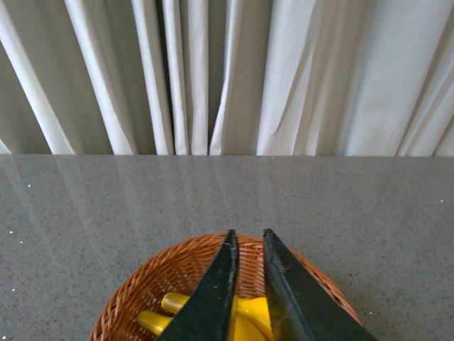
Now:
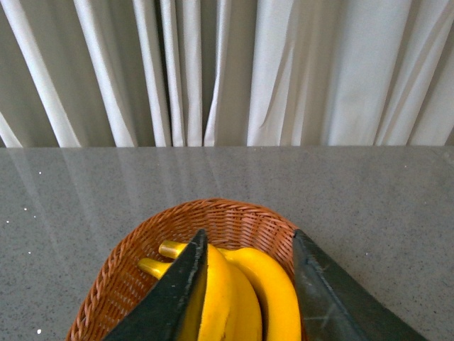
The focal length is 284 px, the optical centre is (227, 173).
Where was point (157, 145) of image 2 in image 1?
[159, 154]
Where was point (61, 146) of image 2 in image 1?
[53, 153]
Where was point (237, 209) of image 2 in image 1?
[252, 247]
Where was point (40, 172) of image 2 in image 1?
[29, 185]
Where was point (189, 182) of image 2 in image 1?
[193, 201]
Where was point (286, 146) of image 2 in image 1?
[299, 156]
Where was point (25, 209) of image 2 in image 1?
[11, 232]
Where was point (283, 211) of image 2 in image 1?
[300, 238]
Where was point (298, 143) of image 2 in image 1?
[313, 153]
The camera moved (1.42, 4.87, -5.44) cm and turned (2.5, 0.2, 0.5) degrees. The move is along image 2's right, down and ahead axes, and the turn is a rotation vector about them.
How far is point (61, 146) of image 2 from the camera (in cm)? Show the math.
Match in image 1: (53, 153)
Lens distortion: small
With the camera's turn undone = (53, 153) rotated by (-2.5, -0.2, -0.5) degrees = (52, 167)
Shift in y = 167 - 146 = 21 px
Pixels from centre = 167 - 173 = -6 px
Depth = (focal length * move down - pixels from centre * move ahead) / shift = (284 * 4.87 - (-6) * (-5.44)) / 21 = (1383.08 - 32.64) / 21 = 1350.44 / 21 = 64.3 cm
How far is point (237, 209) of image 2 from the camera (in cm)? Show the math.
Match in image 1: (252, 247)
Lens distortion: small
With the camera's turn undone = (252, 247) rotated by (-2.5, -0.2, -0.5) degrees = (252, 260)
Shift in y = 260 - 209 = 51 px
Pixels from centre = 260 - 173 = 87 px
Depth = (focal length * move down - pixels from centre * move ahead) / shift = (284 * 4.87 - 87 * (-5.44)) / 51 = (1383.08 - (-473.28)) / 51 = 1856.36 / 51 = 36.4 cm
